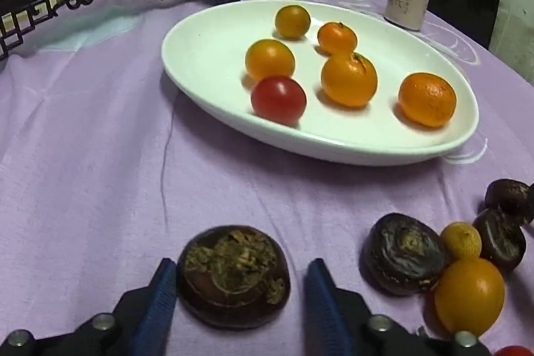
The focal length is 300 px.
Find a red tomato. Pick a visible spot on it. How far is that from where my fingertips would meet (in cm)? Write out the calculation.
Where the fingertips would meet: pixel (241, 265), depth ~ 13.1 cm
Red tomato: pixel (279, 100), depth ~ 16.3 cm
Ahead = object depth - fingertip depth = 16.3 - 13.1 = 3.2 cm
Right of the fingertips ~ 2.1 cm
Down from the fingertips ~ -8.3 cm
Straight-line distance = sqrt(ahead**2 + right**2 + down**2) = sqrt(3.2**2 + 2.1**2 + (-8.3)**2) = 9.1 cm
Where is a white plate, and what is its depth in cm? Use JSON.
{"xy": [205, 48], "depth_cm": 24.1}
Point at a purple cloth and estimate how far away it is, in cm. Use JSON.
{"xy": [79, 171], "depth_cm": 16.3}
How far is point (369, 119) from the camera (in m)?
0.195
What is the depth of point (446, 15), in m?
1.093
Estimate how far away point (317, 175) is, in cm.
16.6
